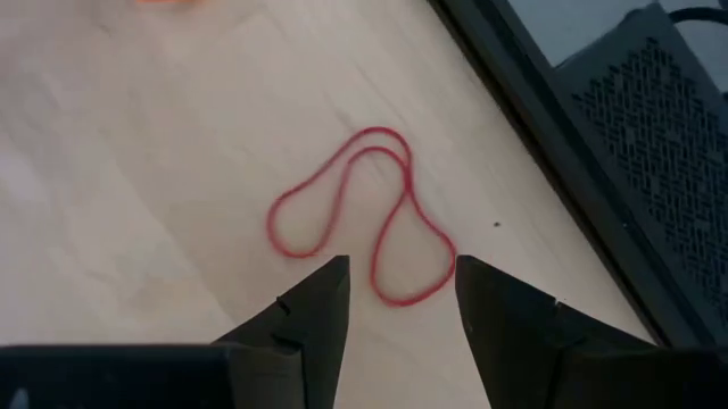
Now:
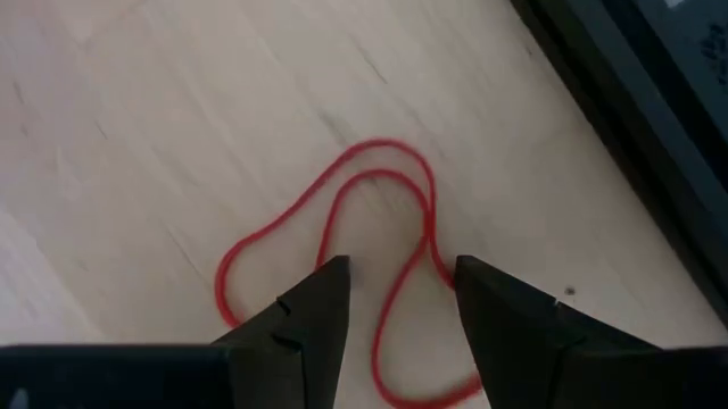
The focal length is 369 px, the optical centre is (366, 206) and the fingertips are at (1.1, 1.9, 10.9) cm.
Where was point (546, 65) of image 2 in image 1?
[469, 69]
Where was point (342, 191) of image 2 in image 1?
[350, 161]
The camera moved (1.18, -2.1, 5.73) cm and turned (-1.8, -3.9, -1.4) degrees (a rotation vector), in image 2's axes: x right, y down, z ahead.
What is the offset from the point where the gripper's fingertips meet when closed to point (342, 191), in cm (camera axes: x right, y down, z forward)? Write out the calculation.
Same point in image 1: (350, 161)
Lens distortion: small
Without the rotation = (350, 161) rotated by (1.8, 3.9, 1.4) degrees = (376, 149)
Parallax in y = 149 - 191 = -42 px
Pixels from centre = 149 - 206 = -57 px
Depth = (focal length · move down - pixels from centre · move ahead) / parallax = (369 · (-2.1) - (-57) · 5.73) / (-42) = (-774.9 - (-326.61)) / (-42) = -448.29 / (-42) = 10.7 cm
Right of the camera = (x - centre x) · depth / focal length = (342 - 366) · 10.7 / 369 = -0.7 cm
Down from the camera = (y - centre y) · depth / focal length = (191 - 206) · 10.7 / 369 = -0.4 cm
Offset = (right, down, depth) - fingertips = (-0.7, -0.4, 10.7) - (1.1, 1.9, 10.9) = (-1.8, -2.3, -0.2) cm
Would the fingertips close on that exact spot? no
